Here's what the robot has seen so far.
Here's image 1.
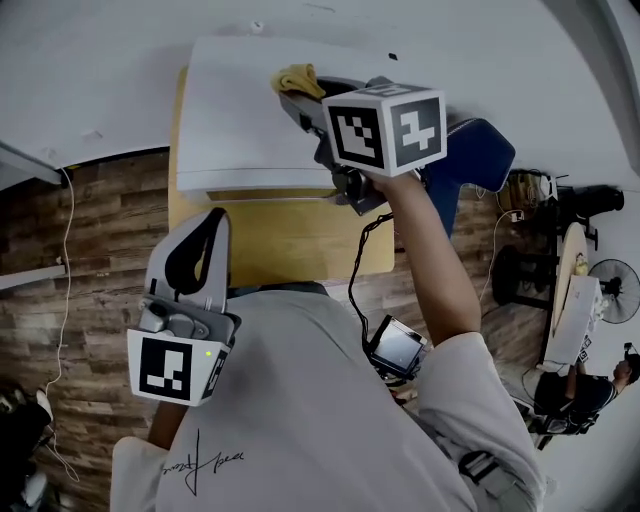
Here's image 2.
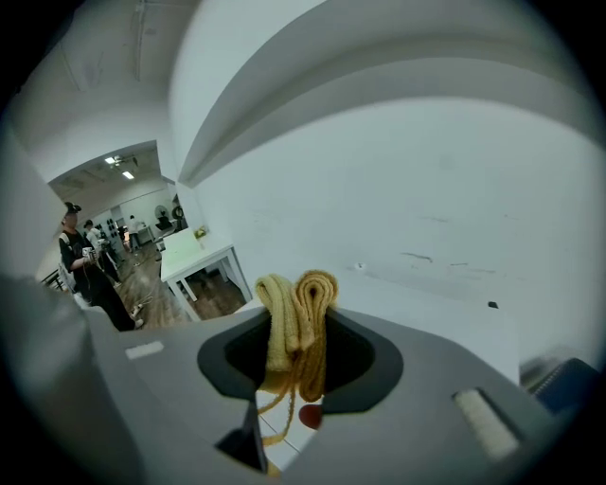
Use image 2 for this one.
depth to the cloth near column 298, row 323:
3.3 inches
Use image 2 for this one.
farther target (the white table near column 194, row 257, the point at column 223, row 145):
the white table near column 194, row 257
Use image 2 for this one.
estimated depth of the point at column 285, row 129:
15.9 inches
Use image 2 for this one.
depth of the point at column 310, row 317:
3.4 inches
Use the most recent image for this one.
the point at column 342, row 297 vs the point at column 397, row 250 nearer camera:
the point at column 397, row 250
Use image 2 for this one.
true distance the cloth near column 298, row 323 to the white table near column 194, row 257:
52.0 inches
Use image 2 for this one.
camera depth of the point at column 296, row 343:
3.0 inches
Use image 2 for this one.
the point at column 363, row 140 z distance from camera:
11.1 inches
